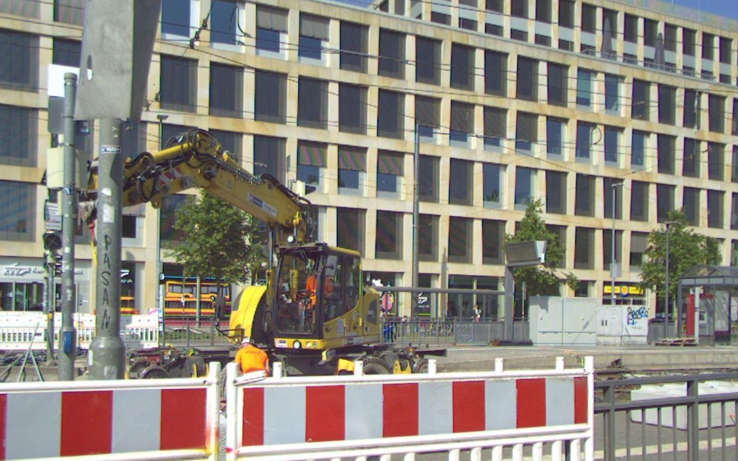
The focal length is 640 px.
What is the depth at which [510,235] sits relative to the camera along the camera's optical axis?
130 feet

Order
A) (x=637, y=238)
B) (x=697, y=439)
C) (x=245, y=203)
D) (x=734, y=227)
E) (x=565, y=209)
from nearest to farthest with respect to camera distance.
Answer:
(x=697, y=439)
(x=245, y=203)
(x=565, y=209)
(x=637, y=238)
(x=734, y=227)

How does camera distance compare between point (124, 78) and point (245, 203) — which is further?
point (245, 203)

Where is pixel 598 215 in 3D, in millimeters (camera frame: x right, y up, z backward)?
(16721, 908, -49875)

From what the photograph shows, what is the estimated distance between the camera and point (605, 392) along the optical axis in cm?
1284

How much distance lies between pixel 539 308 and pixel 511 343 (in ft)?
9.06

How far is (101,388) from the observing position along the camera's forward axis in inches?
536

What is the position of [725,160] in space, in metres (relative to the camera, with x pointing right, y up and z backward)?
(28.84, 5.33, -56.84)

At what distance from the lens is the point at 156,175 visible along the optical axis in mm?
9210

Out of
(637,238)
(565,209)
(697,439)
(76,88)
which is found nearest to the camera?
(76,88)

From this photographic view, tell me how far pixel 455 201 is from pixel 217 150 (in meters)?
34.3

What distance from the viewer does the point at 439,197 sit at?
4352 cm

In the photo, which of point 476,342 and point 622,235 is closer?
point 476,342

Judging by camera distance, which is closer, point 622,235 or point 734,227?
point 622,235

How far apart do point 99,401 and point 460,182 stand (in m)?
34.9

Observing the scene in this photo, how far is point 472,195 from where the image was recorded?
44703 millimetres

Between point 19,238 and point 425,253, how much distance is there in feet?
80.2

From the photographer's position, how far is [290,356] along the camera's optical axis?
11913 millimetres

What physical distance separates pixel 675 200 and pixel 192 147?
51.3 m

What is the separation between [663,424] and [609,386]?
318 inches

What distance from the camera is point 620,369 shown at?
1731 centimetres

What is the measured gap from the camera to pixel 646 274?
4351 centimetres

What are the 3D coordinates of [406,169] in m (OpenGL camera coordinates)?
(2.34, 3.68, -42.42)
